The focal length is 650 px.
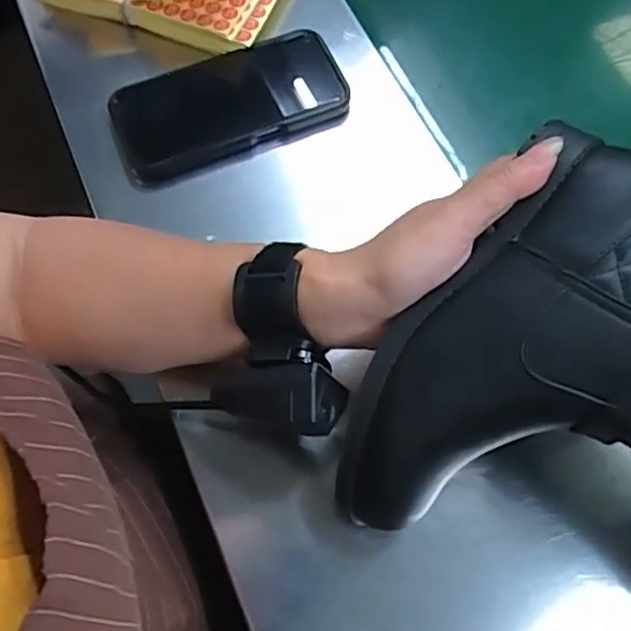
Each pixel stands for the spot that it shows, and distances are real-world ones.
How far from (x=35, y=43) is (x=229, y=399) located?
0.354 metres

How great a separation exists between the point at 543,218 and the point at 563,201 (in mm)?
13

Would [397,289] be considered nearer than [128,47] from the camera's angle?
Yes

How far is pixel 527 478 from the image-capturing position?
400mm

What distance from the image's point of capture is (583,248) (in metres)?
0.296

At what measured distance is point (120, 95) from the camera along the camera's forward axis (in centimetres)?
47.3

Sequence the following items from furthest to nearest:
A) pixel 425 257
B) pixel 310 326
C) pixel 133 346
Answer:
pixel 133 346 → pixel 310 326 → pixel 425 257

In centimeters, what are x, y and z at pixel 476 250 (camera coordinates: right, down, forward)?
(7.8, -3.2, 31.6)

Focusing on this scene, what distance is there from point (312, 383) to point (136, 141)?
0.255m

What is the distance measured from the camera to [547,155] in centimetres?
30.4

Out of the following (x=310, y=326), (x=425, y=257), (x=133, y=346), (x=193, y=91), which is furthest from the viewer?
(x=193, y=91)

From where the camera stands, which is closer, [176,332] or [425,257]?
[425,257]

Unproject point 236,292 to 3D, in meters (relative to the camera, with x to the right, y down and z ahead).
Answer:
(-0.041, -0.012, 0.338)

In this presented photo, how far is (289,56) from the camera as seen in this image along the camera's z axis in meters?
0.491

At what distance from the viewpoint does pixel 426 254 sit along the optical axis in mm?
298

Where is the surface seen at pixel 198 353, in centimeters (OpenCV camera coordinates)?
(-6.5, 2.1, 36.2)

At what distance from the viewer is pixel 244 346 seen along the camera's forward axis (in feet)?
1.160

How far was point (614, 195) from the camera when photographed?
0.301 m

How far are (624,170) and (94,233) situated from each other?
0.951ft

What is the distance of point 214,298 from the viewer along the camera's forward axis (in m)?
0.342

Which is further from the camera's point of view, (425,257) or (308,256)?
(308,256)

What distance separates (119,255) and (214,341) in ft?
0.253

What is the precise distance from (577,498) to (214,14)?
1.379 feet
